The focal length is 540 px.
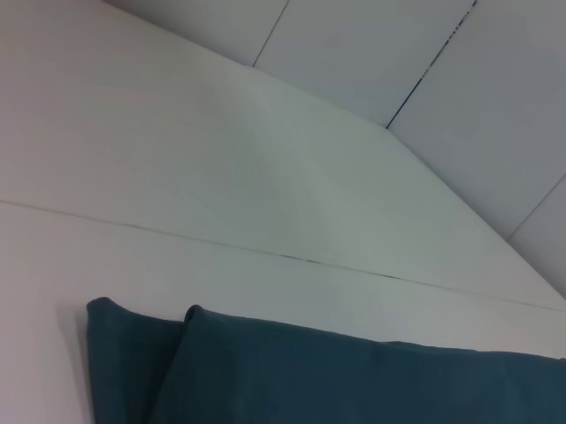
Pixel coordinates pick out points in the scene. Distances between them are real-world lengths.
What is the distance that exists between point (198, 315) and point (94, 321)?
55mm

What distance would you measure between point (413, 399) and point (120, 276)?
231 mm

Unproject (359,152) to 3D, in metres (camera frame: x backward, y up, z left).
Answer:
(-0.932, 0.110, -0.142)

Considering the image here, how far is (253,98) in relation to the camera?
84.5 centimetres

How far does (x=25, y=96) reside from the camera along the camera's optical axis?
0.46m

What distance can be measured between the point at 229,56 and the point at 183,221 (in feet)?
1.99

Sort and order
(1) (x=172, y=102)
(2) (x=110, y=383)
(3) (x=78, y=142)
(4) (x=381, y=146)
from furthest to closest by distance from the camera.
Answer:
(4) (x=381, y=146) > (1) (x=172, y=102) > (3) (x=78, y=142) > (2) (x=110, y=383)

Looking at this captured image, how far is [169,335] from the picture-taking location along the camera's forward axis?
304 mm

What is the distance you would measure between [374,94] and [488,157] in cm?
27.4

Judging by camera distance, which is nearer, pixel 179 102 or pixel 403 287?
pixel 403 287

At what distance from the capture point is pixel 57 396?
0.25 metres

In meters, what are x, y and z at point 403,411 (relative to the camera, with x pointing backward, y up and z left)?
(-0.384, -0.138, -0.089)

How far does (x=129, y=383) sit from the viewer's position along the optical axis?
27.2 centimetres

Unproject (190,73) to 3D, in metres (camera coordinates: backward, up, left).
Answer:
(-0.773, 0.204, 0.124)

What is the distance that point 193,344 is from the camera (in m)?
0.28

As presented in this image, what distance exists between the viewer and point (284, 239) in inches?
19.95

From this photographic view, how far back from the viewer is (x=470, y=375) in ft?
1.58

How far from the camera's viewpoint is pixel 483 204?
1.05m

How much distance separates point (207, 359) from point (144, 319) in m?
0.05

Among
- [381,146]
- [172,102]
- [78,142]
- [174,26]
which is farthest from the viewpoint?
[381,146]

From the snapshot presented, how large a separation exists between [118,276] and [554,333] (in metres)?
0.60

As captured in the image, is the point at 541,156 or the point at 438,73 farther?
the point at 438,73

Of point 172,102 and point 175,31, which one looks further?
point 175,31
